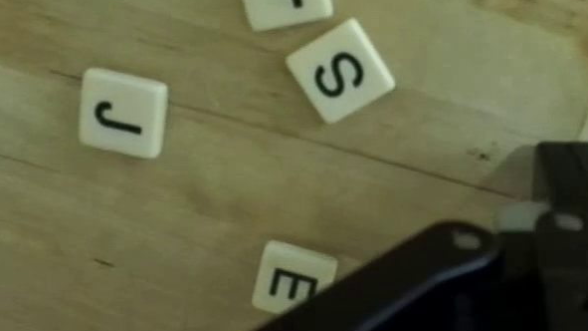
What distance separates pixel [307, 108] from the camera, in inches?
Pixel [307, 108] sits about 6.9 inches away.
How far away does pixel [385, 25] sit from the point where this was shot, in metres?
Around 0.164 metres.
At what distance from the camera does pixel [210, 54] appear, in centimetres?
It's roughly 17.6 centimetres from the lens.
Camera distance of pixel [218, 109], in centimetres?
Somewhere near 18.1 centimetres.
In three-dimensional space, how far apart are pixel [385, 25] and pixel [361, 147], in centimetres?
The distance is about 3.0 centimetres.
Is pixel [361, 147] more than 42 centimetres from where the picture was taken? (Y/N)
N
